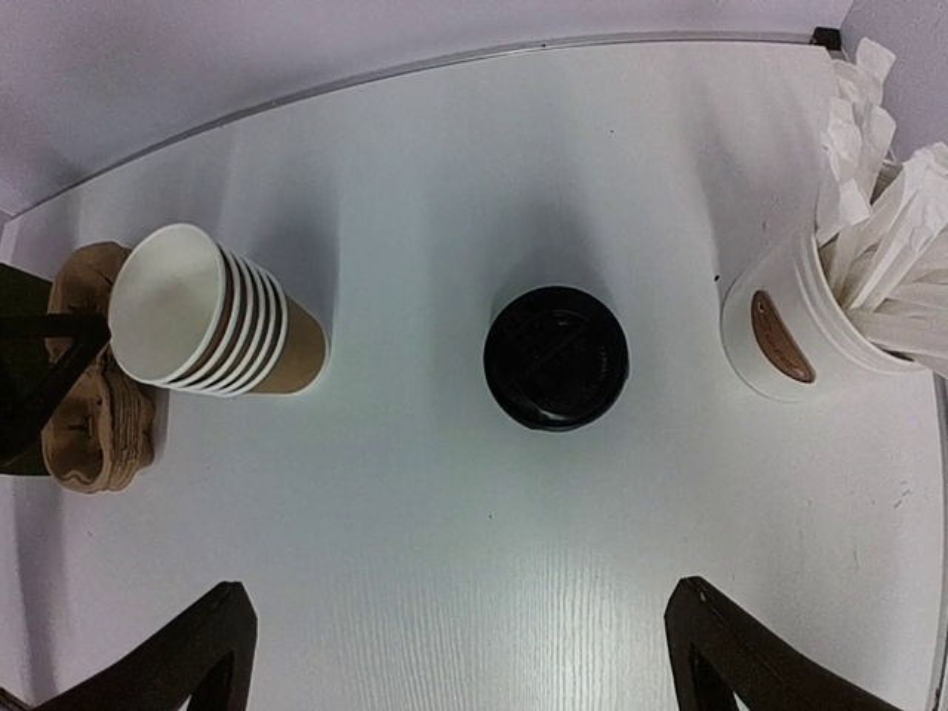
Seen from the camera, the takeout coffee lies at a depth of 30.2 centimetres.
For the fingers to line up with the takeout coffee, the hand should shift 5.9 centimetres to the right.
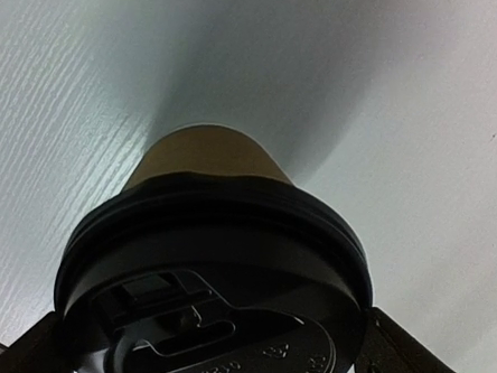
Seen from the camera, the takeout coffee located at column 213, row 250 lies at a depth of 7.3 centimetres.
